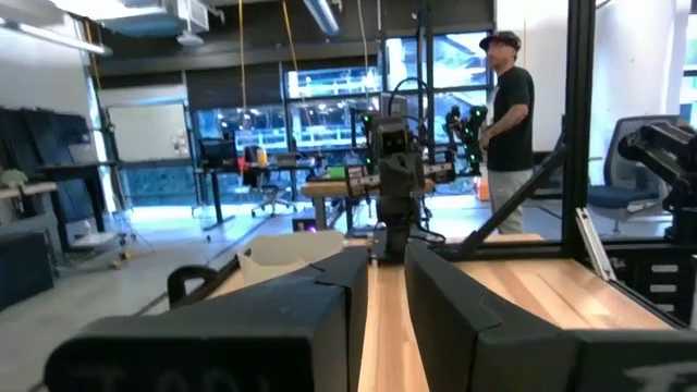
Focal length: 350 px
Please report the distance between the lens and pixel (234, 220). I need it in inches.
174.7 inches
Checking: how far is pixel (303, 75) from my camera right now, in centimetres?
436.7 centimetres
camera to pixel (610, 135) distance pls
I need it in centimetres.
337.9 centimetres
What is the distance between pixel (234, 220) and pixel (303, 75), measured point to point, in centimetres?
200.1 centimetres
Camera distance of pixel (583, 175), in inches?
27.6 inches
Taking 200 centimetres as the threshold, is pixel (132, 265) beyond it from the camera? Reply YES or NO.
YES
